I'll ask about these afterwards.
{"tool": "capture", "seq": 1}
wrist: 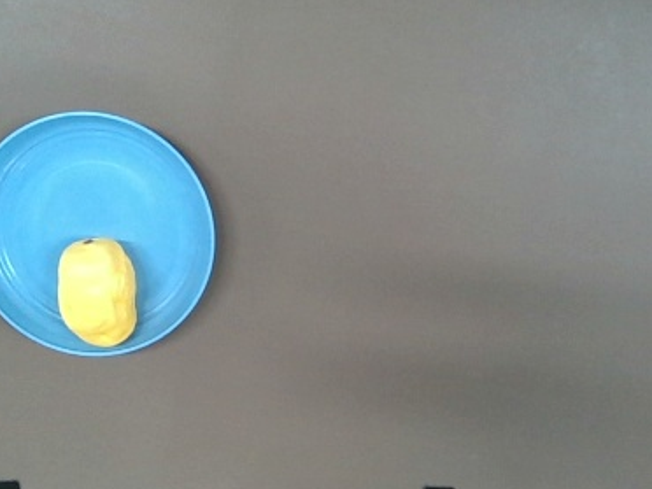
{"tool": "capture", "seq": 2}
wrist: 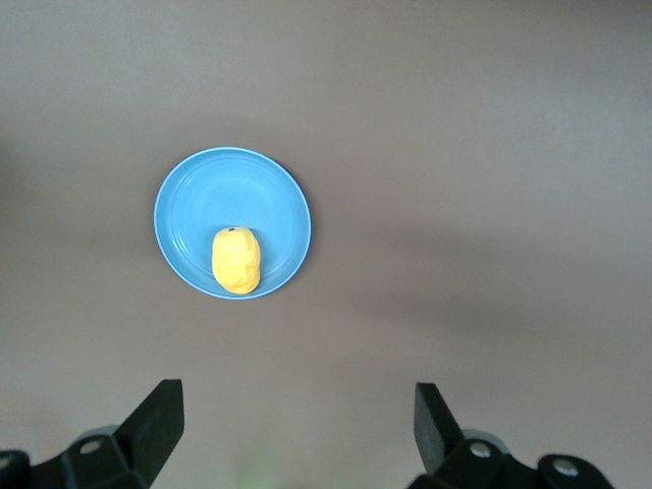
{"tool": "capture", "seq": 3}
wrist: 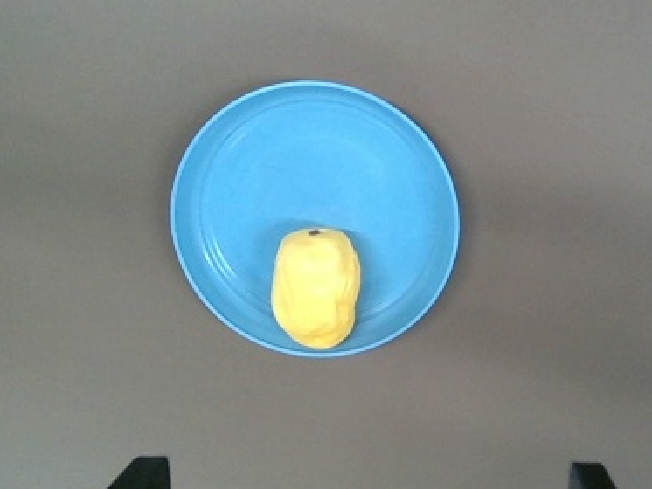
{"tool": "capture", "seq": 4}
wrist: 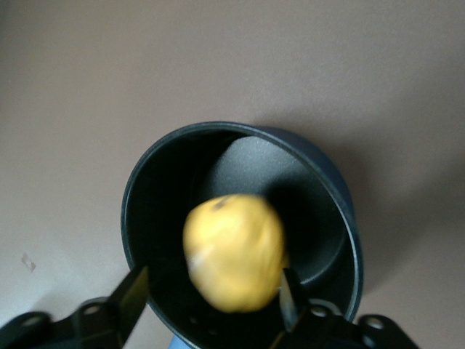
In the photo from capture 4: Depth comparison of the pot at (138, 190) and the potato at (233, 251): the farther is the pot.
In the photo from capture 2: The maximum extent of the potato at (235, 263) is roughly 0.085 m.
